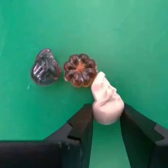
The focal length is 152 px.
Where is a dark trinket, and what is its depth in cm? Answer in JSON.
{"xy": [46, 68], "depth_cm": 10.0}
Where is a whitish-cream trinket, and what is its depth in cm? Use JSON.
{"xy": [106, 100], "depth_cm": 9.4}
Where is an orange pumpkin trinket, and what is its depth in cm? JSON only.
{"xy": [80, 70], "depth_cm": 10.3}
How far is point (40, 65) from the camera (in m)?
0.100
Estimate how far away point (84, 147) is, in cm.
6.9
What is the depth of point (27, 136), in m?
0.114
